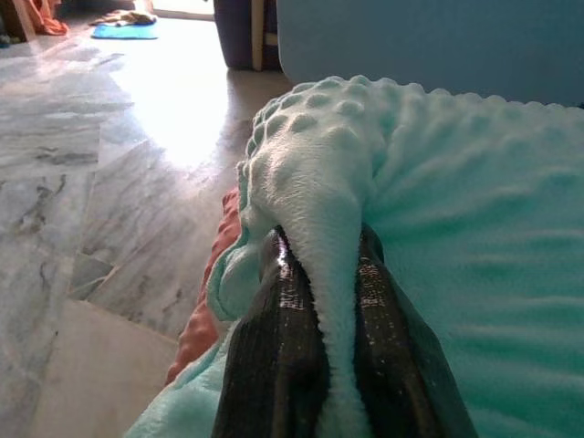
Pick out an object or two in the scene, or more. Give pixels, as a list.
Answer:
- pillow [205,310]

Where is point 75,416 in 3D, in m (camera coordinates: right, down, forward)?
(-0.341, 0.306, 0.568)

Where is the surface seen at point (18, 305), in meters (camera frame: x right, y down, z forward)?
(-0.541, 0.171, 0.717)

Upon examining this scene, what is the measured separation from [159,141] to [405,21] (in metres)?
1.044

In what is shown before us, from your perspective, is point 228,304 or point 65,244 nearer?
point 228,304

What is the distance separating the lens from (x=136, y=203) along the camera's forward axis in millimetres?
981

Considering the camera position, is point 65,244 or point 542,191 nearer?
point 542,191

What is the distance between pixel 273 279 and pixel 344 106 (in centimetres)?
7.7

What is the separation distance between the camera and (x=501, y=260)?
0.360ft

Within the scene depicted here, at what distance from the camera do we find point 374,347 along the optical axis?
0.060m

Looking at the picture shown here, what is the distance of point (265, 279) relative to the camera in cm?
7.2

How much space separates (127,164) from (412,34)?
3.216ft

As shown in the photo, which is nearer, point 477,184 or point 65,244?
point 477,184

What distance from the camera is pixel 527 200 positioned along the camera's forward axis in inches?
4.71

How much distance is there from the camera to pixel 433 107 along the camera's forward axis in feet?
0.489

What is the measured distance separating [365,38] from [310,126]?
0.315 metres

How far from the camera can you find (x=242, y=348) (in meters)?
0.062

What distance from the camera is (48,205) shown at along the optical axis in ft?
3.111
